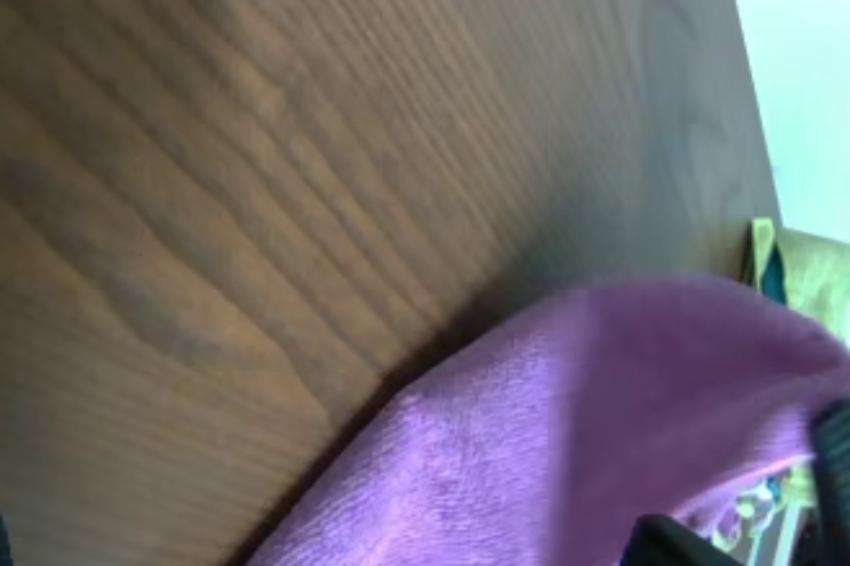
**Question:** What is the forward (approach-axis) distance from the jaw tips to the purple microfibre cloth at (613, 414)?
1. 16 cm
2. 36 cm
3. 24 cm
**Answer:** 1

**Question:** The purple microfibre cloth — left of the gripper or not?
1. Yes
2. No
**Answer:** 2

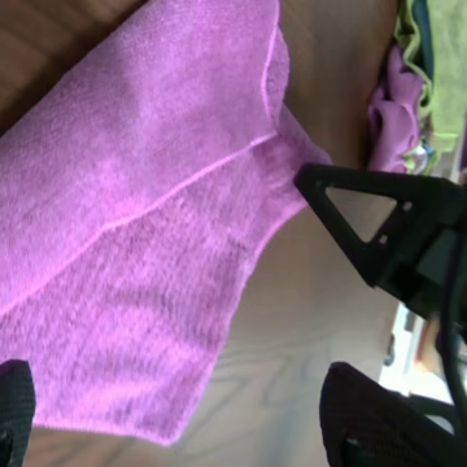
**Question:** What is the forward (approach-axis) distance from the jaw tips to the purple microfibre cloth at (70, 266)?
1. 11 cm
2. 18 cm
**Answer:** 1

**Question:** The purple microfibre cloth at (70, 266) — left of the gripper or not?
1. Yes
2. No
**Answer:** 1

